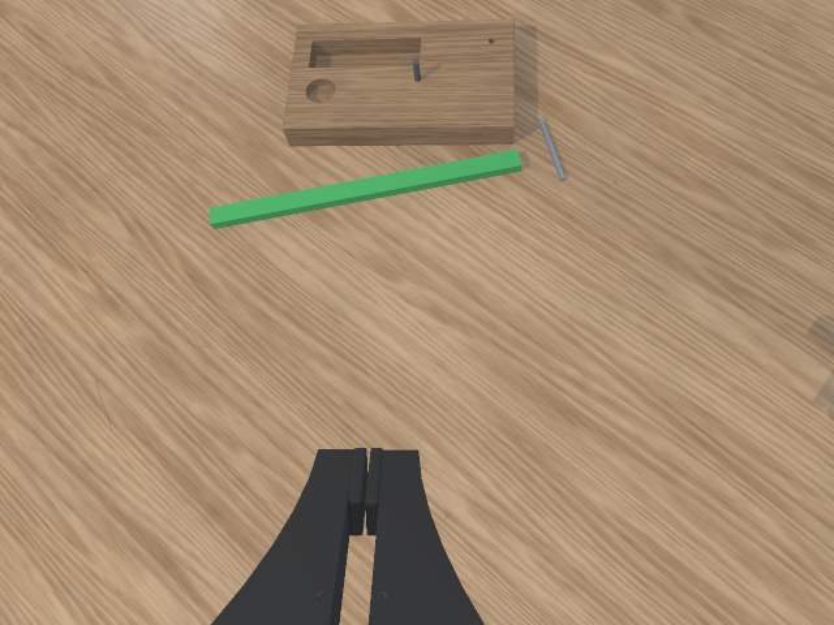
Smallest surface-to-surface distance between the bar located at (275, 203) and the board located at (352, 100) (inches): 0.3 in
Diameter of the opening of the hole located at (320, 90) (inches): 0.7 in
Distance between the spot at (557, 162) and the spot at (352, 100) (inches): 5.1 in
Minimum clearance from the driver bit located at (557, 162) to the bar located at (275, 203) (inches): 0.7 in
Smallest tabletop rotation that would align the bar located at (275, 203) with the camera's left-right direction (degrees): 9 deg
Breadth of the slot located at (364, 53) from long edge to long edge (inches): 0.9 in
